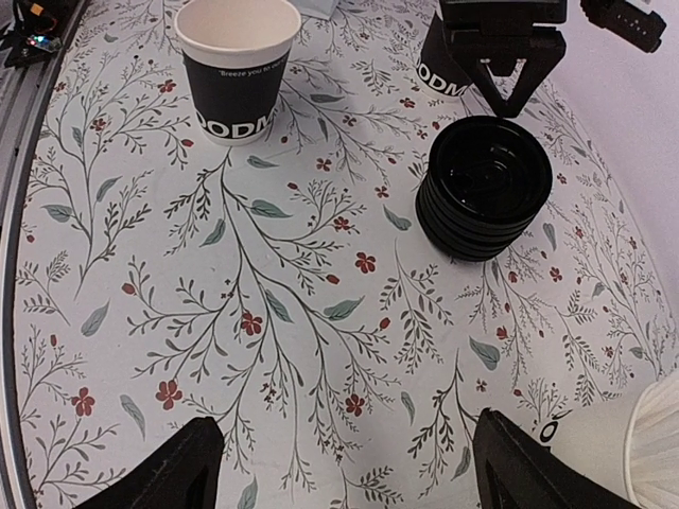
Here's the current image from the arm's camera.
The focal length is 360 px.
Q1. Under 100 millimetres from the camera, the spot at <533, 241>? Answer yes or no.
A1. No

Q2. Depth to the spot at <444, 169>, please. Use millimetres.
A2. Close to 245 millimetres.

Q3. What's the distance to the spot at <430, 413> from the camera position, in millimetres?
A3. About 236 millimetres.

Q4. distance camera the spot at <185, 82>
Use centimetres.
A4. It's 31 centimetres away.

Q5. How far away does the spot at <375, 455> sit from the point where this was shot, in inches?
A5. Depth: 8 inches.

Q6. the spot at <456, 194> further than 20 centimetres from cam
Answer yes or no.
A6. Yes

